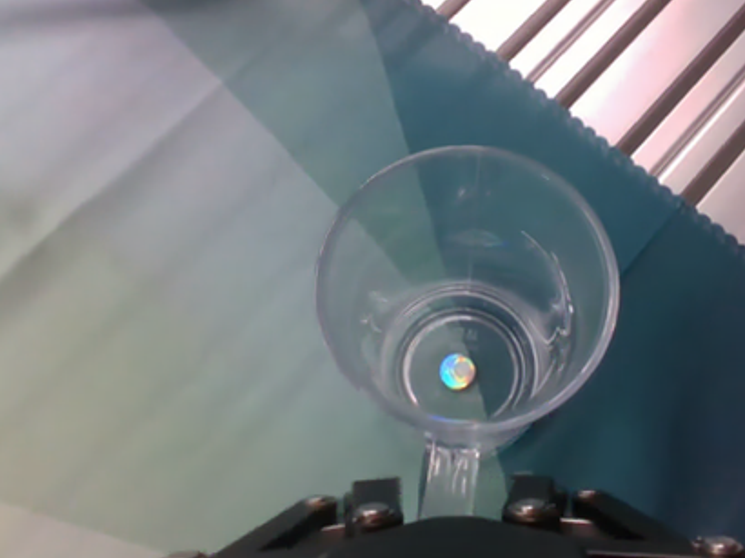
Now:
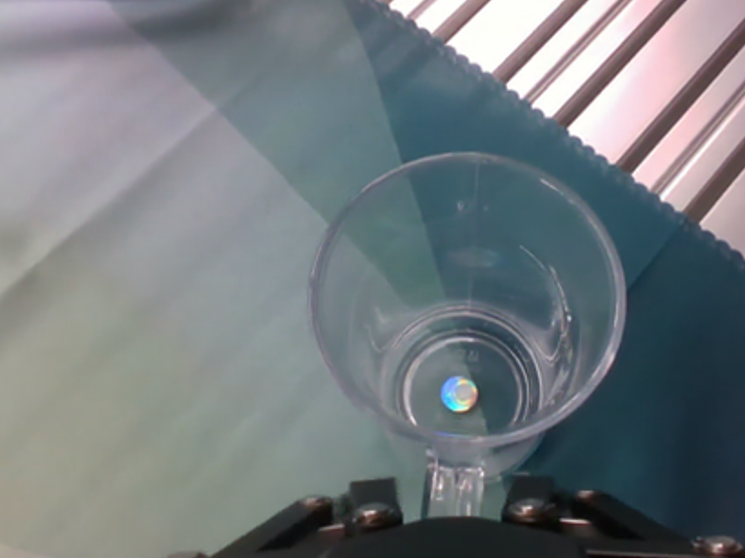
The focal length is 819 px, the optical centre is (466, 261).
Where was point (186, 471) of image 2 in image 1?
[193, 440]
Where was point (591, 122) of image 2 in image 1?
[593, 103]
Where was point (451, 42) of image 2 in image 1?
[454, 19]
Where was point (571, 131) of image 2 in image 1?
[573, 113]
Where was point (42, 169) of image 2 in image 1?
[50, 142]
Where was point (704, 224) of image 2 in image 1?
[700, 207]
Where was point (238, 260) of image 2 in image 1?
[244, 236]
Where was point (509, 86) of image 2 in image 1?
[512, 65]
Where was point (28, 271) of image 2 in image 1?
[38, 243]
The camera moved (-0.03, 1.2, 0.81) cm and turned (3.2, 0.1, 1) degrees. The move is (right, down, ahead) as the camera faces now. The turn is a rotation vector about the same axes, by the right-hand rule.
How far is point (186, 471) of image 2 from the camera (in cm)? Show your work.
In image 1: (193, 440)
Lens distortion: small
Without the rotation = (193, 440) rotated by (-3.2, -0.1, -1) degrees = (191, 494)
Disparity in y = 494 - 471 = 23 px
Pixels from centre = 494 - 261 = 233 px
Depth = (focal length * move down - pixels from centre * move ahead) / disparity = (819 * 1.2 - 233 * 0.81) / 23 = (982.8 - 188.73) / 23 = 794.07 / 23 = 34.5 cm
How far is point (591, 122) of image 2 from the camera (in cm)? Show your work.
In image 1: (593, 103)
Lens distortion: small
Without the rotation = (593, 103) rotated by (-3.2, -0.1, -1) degrees = (588, 148)
Disparity in y = 148 - 122 = 26 px
Pixels from centre = 148 - 261 = -113 px
Depth = (focal length * move down - pixels from centre * move ahead) / disparity = (819 * 1.2 - (-113) * 0.81) / 26 = (982.8 - (-91.53)) / 26 = 1074.33 / 26 = 41.3 cm
